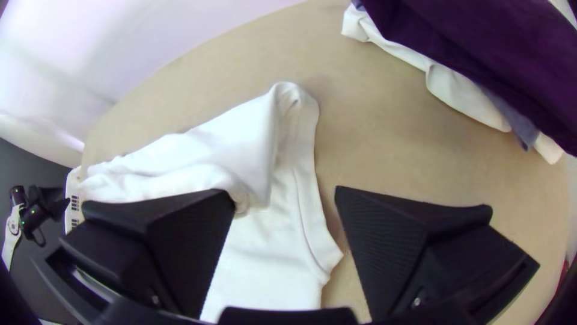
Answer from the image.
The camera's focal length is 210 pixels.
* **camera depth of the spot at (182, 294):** 1.9 inches
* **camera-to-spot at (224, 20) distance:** 15.0 inches
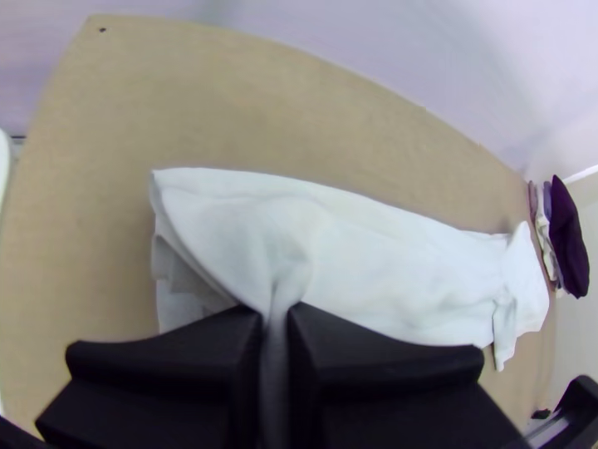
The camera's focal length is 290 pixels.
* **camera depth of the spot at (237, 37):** 9.4 inches
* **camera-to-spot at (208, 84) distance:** 8.3 inches
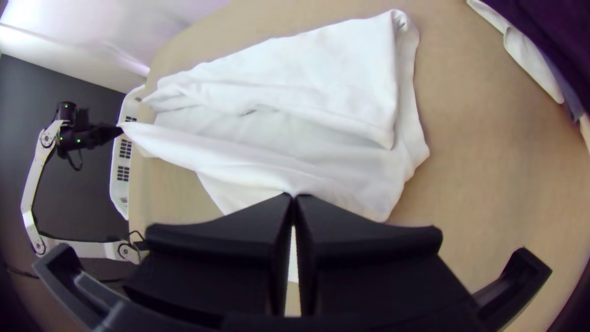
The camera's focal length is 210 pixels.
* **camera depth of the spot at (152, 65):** 24.9 inches
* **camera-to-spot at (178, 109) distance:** 16.2 inches
